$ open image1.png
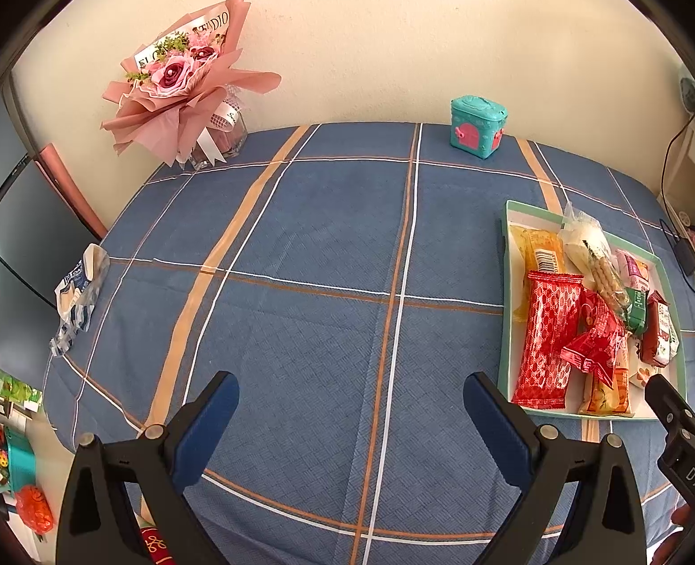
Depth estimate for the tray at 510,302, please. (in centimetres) 20.7
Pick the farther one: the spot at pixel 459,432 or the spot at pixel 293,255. spot at pixel 293,255
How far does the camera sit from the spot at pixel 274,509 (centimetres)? 16.3
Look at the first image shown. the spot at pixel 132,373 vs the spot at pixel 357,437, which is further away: spot at pixel 132,373
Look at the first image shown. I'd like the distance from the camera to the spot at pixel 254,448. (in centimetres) 19.5
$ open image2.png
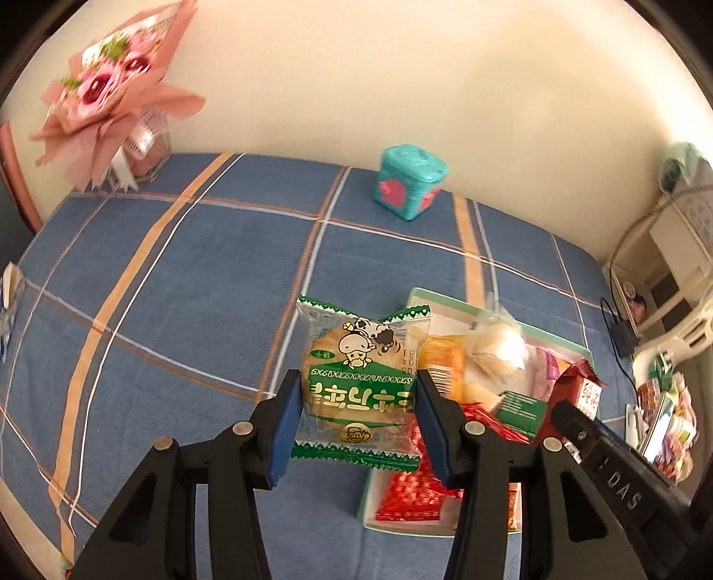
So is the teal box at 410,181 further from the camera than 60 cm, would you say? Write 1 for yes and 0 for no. 0
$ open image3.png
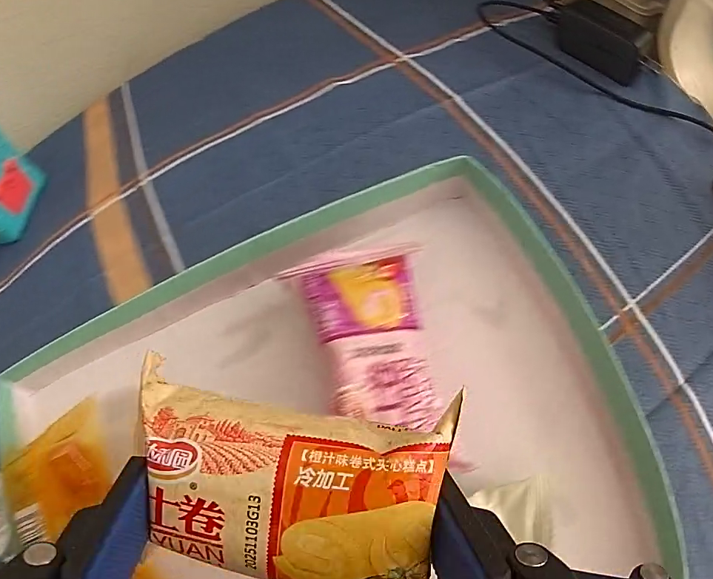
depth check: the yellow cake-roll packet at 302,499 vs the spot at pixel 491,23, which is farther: spot at pixel 491,23
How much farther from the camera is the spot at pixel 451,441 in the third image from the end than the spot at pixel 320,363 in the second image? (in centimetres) 6.7
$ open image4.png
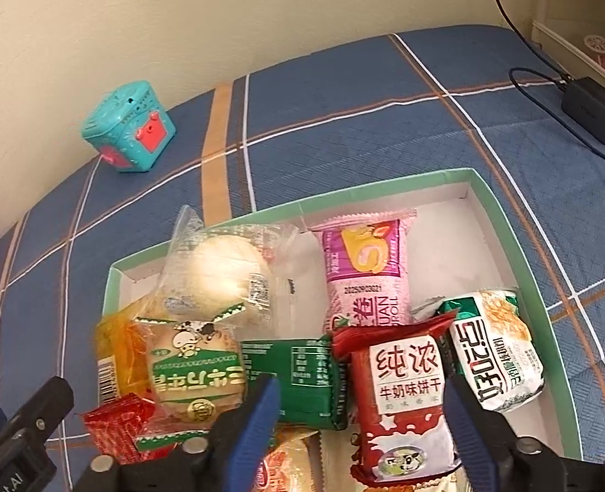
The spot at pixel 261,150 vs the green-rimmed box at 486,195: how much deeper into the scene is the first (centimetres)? 10.7
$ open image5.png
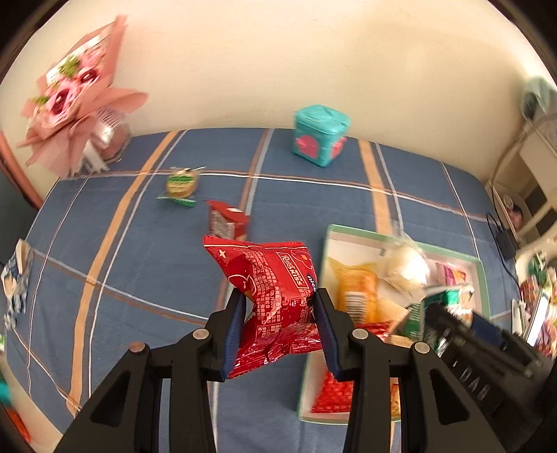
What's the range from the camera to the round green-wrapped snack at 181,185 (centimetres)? 31.0
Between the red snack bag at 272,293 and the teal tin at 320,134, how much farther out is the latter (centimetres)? 20.9
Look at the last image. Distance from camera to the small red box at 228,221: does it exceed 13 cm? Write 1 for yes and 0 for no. 1
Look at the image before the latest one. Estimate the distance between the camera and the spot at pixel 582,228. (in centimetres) 19.0
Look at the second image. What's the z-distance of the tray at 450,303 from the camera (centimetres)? 28.6
